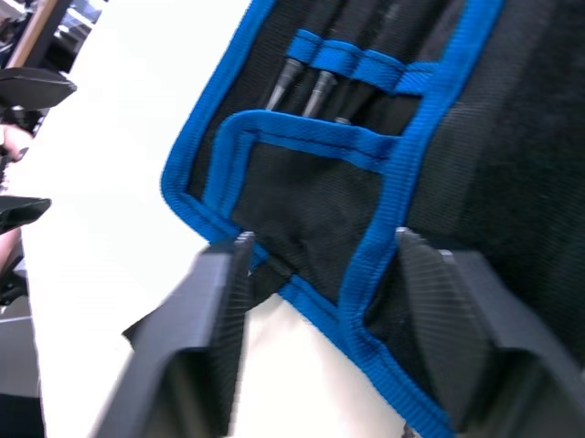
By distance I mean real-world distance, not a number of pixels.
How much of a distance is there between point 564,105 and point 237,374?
0.318ft

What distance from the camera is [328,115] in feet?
0.438

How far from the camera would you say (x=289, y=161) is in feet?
0.434

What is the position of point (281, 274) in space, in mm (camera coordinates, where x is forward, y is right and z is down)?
(130, -4, 21)

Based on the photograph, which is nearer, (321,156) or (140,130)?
(321,156)

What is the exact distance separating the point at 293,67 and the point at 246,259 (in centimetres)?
9.2

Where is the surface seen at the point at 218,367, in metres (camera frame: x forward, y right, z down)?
(0.062, -0.013, 0.026)

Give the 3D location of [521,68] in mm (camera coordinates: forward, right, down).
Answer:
(95, 61, -40)

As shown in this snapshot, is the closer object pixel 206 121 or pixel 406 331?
pixel 406 331

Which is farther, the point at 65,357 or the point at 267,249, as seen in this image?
the point at 65,357

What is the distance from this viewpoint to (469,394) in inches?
2.54

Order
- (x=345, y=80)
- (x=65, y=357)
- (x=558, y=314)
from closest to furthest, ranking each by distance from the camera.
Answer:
(x=558, y=314)
(x=345, y=80)
(x=65, y=357)

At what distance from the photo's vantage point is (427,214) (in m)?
0.098

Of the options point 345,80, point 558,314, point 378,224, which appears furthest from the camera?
point 345,80

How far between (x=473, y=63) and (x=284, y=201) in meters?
0.073

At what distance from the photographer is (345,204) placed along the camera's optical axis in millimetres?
118

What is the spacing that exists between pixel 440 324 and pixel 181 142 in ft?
0.414

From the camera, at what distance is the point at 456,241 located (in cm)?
8.3

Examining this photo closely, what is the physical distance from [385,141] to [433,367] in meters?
0.067

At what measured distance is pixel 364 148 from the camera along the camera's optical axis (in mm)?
116

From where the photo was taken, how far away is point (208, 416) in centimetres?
6.4

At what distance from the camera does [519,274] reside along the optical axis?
8.4 centimetres

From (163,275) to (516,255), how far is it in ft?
0.569
